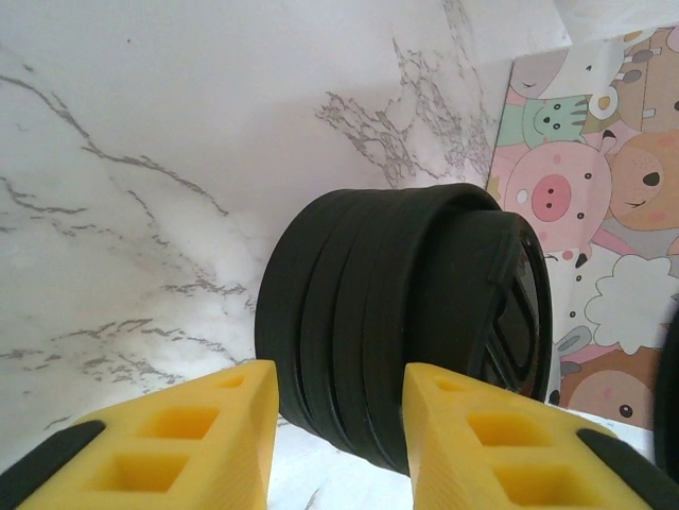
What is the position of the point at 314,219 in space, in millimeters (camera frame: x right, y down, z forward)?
(-7, -10, 128)

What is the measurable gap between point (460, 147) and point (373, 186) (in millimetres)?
84

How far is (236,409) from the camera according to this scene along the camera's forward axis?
0.068 m

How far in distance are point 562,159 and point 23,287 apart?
0.248 meters

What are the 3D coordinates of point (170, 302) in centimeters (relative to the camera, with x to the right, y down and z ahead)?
(-4.2, 1.2, 10.3)

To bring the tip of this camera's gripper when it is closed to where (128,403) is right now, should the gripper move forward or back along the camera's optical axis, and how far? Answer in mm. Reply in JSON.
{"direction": "back", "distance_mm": 25}

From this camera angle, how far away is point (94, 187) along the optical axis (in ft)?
0.287

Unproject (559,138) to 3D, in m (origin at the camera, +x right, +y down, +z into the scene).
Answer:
(0.127, -0.066, 0.237)

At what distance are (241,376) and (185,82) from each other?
71 mm

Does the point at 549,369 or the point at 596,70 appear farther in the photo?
the point at 596,70

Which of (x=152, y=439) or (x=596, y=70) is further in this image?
(x=596, y=70)

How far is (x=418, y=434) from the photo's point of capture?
8.1 centimetres

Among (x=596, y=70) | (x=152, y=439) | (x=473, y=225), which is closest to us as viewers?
(x=152, y=439)

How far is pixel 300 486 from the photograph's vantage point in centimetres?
14.7

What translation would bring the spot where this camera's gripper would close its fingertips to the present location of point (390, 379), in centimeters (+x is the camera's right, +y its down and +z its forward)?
(1.1, 0.0, 0.1)

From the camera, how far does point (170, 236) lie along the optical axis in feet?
0.333

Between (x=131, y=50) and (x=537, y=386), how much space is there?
0.486 ft

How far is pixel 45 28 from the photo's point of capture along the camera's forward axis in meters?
0.078

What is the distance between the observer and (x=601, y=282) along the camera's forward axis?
20.0 cm

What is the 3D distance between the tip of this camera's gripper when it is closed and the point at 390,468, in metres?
0.034

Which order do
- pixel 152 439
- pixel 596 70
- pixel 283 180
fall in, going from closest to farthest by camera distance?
pixel 152 439, pixel 283 180, pixel 596 70

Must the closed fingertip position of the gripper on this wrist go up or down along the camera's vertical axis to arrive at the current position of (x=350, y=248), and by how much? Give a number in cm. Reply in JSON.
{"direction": "up", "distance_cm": 3.1}

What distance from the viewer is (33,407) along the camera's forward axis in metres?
0.082

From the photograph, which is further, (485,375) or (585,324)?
(585,324)

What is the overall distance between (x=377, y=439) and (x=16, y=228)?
0.298 feet

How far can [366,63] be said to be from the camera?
155 mm

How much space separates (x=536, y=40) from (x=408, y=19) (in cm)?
18.7
